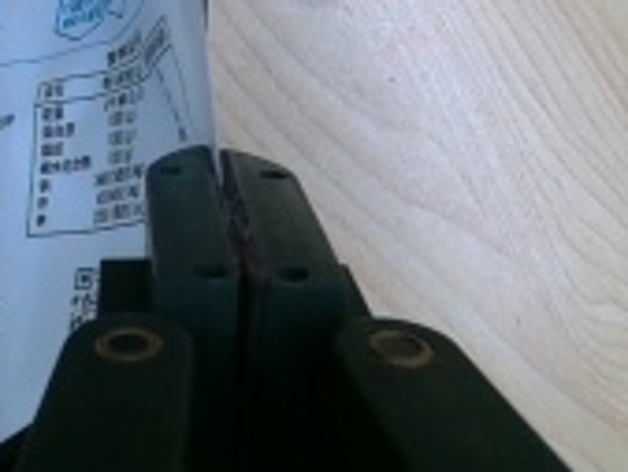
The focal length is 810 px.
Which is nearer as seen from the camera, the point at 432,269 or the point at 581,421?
the point at 432,269

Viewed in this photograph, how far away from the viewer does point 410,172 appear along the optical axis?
30.0cm

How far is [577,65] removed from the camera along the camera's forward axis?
312 mm

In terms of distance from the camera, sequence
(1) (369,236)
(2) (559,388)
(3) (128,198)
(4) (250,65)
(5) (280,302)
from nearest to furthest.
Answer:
(5) (280,302)
(3) (128,198)
(4) (250,65)
(1) (369,236)
(2) (559,388)

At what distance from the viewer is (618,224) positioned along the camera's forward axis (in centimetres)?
32.7

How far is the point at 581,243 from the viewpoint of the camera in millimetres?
324

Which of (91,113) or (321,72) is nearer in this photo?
(91,113)

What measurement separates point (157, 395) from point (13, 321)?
7.6 cm

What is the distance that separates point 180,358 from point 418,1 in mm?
243

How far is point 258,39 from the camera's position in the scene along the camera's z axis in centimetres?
27.6

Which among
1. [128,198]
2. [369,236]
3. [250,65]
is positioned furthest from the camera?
[369,236]

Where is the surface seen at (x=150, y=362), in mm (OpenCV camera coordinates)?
(-14, 11, 70)

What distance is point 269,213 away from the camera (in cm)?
9.6

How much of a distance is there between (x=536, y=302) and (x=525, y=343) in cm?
1.6

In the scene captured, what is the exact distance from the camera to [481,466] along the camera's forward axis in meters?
0.064

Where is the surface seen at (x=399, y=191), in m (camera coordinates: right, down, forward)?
(0.029, -0.016, 0.300)

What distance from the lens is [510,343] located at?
32.2 centimetres

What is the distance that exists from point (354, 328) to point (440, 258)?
23.1 cm

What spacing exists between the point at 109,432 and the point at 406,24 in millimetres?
251

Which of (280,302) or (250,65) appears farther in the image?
(250,65)

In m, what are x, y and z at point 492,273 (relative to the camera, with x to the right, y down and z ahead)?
(0.063, 0.013, 0.315)

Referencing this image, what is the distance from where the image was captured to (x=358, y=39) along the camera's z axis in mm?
286
